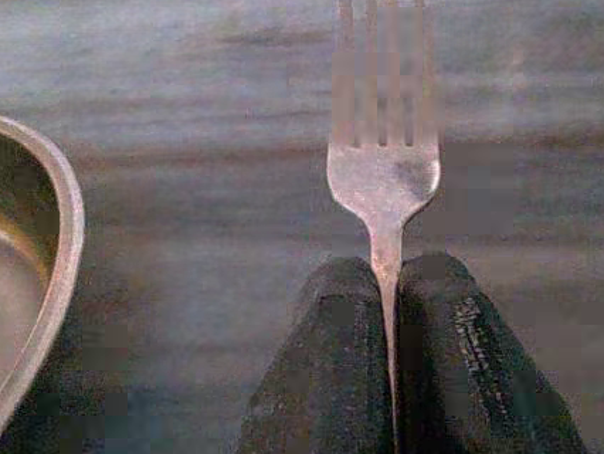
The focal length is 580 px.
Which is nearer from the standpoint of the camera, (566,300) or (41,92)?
(566,300)

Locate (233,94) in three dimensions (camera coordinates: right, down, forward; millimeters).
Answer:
(-24, -47, 210)

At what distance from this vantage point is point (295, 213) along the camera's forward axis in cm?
15.9

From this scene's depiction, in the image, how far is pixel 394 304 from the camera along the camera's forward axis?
0.321 ft

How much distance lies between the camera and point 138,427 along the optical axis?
0.124 meters

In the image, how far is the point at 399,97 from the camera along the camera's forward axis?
0.468ft

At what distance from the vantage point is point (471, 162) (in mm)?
161

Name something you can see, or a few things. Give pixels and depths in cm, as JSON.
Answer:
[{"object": "fork", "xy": [384, 158], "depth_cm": 12.8}]

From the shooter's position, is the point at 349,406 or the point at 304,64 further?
the point at 304,64

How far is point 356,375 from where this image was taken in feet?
0.212

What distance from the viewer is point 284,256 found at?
14.9 cm

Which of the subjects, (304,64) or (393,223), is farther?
(304,64)

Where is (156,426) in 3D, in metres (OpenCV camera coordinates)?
(-0.031, 0.042, 0.123)

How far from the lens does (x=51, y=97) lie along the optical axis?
0.234 meters

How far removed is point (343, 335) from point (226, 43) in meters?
0.193

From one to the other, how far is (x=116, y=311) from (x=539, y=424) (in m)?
0.114

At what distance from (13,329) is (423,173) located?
102 millimetres
